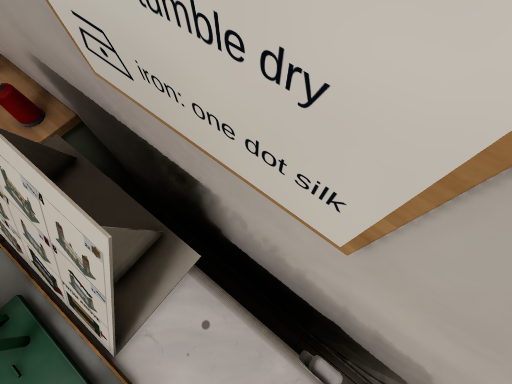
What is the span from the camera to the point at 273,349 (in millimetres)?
412

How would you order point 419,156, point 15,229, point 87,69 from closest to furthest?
1. point 419,156
2. point 87,69
3. point 15,229

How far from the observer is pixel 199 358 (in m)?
0.40

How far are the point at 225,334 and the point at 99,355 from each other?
189 millimetres

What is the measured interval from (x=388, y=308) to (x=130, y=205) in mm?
451

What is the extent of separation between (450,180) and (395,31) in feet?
0.19

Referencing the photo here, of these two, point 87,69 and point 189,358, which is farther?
point 189,358

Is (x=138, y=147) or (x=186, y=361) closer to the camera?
(x=186, y=361)

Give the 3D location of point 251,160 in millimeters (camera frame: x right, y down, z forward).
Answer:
(-3, -23, 192)

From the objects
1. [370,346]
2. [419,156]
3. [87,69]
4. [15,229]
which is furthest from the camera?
[370,346]

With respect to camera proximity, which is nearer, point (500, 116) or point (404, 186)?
point (500, 116)

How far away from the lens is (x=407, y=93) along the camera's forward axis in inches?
3.21

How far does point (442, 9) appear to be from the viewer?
6.1cm

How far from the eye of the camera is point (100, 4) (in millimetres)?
163

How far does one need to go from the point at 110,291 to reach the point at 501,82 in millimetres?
318

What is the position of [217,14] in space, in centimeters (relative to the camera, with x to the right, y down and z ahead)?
(-1.6, -7.3, 10.7)

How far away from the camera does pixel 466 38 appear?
0.06 metres

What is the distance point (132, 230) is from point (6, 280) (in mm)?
249

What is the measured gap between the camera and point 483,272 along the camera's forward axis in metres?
0.13

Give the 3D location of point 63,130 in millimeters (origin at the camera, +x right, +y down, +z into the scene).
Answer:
(-512, -164, 697)

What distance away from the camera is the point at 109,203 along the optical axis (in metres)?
0.50

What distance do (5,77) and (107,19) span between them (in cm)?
87.2

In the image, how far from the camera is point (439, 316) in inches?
8.06
